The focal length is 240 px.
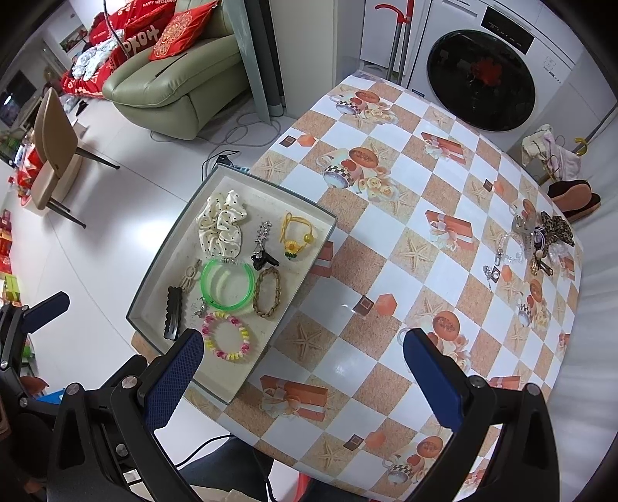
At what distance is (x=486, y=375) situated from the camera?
273 mm

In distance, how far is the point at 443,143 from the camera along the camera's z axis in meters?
0.365

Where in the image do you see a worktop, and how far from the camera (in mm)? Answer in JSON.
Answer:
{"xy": [406, 270], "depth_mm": 321}

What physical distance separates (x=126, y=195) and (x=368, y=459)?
154.1cm

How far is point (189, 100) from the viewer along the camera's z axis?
0.692 metres

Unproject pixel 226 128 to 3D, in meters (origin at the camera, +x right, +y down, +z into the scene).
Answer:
(-0.411, -0.731, 1.089)

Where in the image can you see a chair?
(54, 151)

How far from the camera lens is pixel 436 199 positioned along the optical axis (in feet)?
1.128

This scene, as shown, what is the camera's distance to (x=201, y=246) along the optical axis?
1.118 feet

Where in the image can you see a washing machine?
(498,73)

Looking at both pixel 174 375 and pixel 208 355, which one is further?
pixel 208 355

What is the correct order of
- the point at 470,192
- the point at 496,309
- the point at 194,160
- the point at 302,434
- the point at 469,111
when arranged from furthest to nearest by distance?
the point at 194,160, the point at 469,111, the point at 470,192, the point at 496,309, the point at 302,434

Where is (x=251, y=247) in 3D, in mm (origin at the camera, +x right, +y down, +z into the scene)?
(-74, -24, 336)

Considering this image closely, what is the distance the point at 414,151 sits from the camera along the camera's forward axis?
0.366 meters

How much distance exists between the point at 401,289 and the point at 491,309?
17.6cm

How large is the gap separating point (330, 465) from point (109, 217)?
152.5cm

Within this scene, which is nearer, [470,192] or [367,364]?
[367,364]

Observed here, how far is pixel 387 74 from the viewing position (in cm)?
66.2

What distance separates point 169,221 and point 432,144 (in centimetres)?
108.1

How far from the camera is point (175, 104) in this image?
0.680m
